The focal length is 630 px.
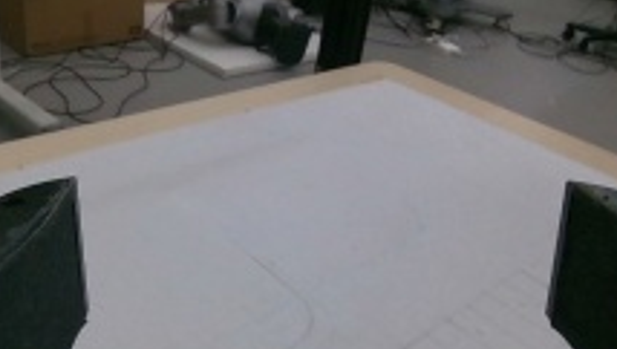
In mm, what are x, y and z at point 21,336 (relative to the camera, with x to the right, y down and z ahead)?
(-35, 20, 74)

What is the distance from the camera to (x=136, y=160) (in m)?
0.447

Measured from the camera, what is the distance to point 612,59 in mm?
3362

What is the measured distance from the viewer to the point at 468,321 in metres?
0.349

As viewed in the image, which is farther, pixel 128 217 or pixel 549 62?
pixel 549 62

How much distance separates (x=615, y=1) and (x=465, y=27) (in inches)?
66.07

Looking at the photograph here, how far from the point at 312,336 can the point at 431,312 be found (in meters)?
0.072

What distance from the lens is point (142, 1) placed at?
252.1cm

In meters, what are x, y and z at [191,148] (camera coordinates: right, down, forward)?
(-0.090, -0.020, 0.474)

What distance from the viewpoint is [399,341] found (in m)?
0.325

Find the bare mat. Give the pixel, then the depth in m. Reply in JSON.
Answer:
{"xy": [252, 214], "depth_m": 0.407}

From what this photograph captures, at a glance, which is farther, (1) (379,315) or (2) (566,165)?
(2) (566,165)

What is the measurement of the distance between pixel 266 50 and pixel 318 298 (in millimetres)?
2277

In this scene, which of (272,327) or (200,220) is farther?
(200,220)

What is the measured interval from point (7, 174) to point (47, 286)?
0.361 metres

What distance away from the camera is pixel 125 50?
2493 millimetres

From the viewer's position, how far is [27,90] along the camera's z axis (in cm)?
202.2

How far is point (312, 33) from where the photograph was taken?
2632 millimetres
